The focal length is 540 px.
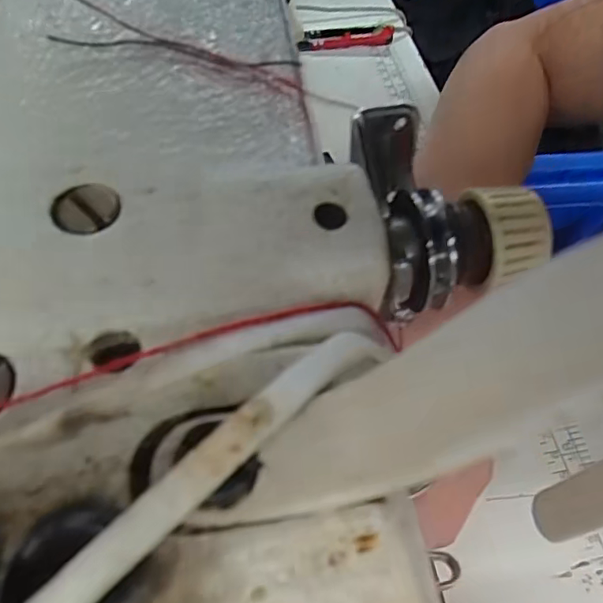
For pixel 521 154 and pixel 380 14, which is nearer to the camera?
pixel 521 154

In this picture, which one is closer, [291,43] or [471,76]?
[471,76]

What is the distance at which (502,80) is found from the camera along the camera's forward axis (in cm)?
33.3

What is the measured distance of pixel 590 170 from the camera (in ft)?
1.55

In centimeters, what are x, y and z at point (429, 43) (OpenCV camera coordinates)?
(17.2, -34.9, 73.7)

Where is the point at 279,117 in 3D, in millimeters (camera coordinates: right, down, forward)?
(-18, -151, 445)

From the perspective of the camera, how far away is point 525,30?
331mm

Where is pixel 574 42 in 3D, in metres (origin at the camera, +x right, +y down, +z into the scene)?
(0.154, -0.147, 0.312)

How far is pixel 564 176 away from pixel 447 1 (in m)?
0.44

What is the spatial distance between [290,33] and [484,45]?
162 millimetres

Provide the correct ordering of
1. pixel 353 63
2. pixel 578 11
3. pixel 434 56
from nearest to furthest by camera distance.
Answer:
pixel 578 11
pixel 353 63
pixel 434 56

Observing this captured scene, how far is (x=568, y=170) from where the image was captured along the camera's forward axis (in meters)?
0.47

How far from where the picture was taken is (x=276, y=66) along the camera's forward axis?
1.376ft

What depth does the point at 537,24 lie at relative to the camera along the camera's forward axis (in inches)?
12.91

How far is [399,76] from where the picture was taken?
426mm

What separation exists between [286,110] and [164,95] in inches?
3.79

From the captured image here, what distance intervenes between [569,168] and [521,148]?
176mm

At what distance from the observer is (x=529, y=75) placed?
32.5 cm

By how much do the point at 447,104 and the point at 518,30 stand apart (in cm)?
5.7

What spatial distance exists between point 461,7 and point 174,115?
0.52 metres

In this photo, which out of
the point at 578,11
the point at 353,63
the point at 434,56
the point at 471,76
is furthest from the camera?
the point at 434,56

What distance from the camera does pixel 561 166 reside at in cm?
47.1
